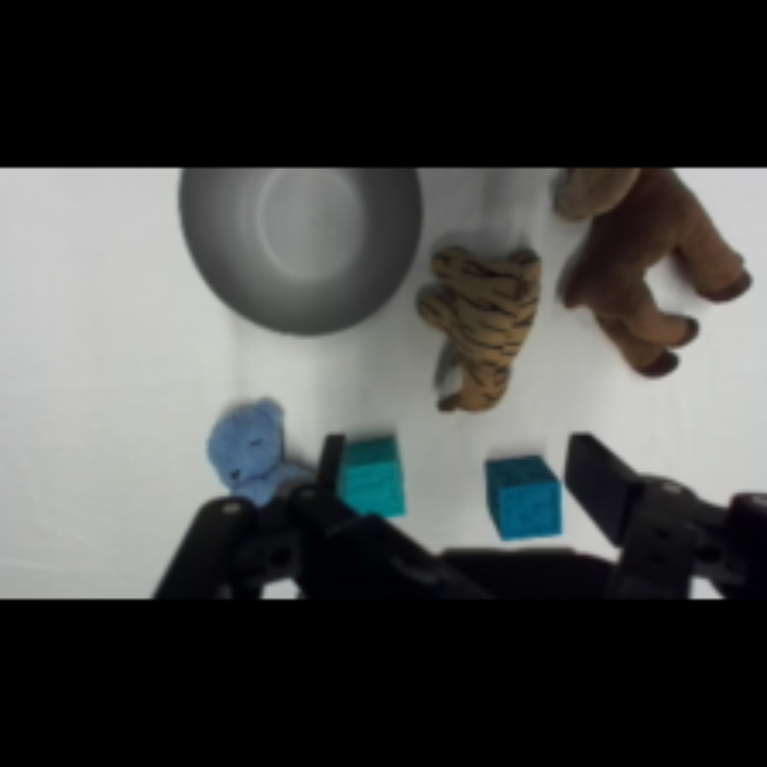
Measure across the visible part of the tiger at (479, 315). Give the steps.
Real span ≈ 12.0 cm
Edges: (479, 261), (479, 412)
Span in pixels = 412 − 261 = 151 px
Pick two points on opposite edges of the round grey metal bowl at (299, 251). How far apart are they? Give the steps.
Real span ≈ 16.7 cm
Edges: (193, 251), (416, 251)
Span in pixels = 416 − 193 = 223 px
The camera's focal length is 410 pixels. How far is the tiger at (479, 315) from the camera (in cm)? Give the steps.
Depth = focal length × real span / span in pixels = 410 × 12.0 / 151 = 32.6 cm
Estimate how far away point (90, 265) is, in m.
0.368
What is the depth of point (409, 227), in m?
0.325
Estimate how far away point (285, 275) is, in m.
0.364
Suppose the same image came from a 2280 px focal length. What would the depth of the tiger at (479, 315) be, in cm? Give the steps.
Depth = focal length × real span / span in pixels = 2280 × 12.0 / 151 = 181.2 cm
